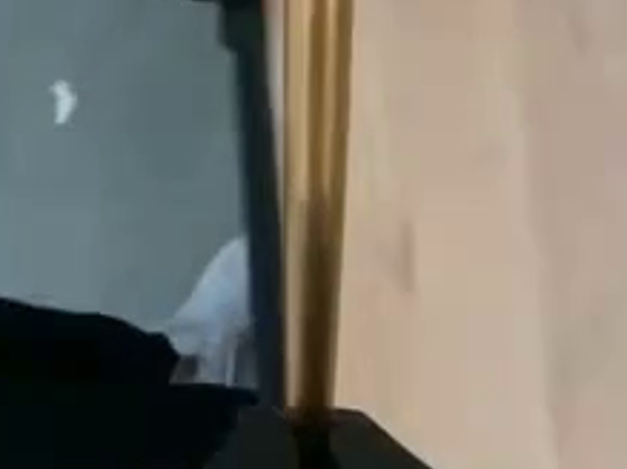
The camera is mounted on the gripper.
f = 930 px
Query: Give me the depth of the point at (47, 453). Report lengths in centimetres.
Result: 97.2 cm or so.
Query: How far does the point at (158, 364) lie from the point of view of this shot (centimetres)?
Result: 119.7 cm, roughly.
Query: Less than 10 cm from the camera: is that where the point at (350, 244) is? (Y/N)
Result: N.
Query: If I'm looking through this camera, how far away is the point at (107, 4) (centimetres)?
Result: About 151.3 cm.
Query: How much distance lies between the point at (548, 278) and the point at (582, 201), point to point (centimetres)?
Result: My estimate is 2.8 cm.
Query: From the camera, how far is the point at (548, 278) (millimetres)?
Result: Close to 317 mm.
